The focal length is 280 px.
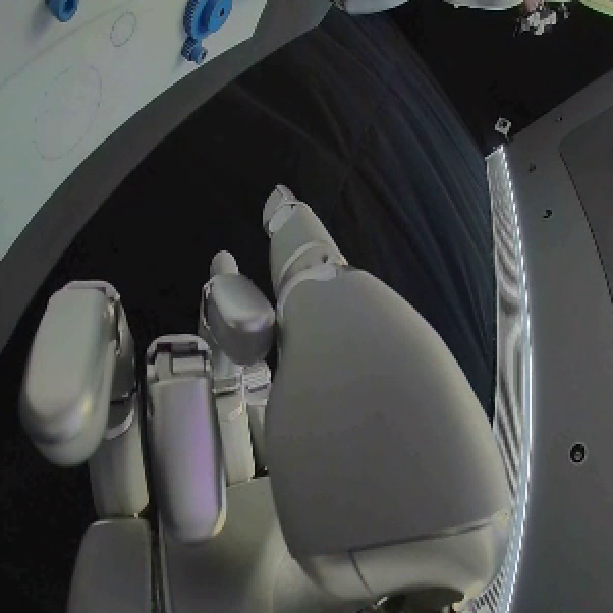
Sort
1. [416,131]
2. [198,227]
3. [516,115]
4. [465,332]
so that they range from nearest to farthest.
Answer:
[198,227]
[465,332]
[416,131]
[516,115]

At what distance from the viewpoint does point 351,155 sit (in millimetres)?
900

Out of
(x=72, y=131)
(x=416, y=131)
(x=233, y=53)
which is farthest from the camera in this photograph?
(x=416, y=131)

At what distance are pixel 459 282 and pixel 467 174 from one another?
1114mm

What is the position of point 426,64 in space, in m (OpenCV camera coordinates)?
(1.276, -2.046, 2.321)

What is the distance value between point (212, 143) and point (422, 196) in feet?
3.19

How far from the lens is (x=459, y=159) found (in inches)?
71.47

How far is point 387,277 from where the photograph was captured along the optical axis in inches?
33.58

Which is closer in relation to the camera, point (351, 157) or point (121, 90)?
point (121, 90)

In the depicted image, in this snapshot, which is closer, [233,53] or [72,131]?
[72,131]

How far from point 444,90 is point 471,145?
601 mm

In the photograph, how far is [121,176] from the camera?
260 millimetres

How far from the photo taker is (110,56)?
0.438 feet

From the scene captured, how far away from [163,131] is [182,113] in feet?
0.12

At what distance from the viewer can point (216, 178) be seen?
1.839ft

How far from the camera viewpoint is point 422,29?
2157 millimetres

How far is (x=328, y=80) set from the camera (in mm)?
975

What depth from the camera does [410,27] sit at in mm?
2184

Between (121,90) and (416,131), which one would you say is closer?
(121,90)

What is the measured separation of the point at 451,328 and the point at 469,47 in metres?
2.70

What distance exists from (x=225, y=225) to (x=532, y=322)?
70.72 inches

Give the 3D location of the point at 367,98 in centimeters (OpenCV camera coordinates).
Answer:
(29.0, -78.0, 113.5)

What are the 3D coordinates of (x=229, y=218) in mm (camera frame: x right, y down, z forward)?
(-164, -150, 560)
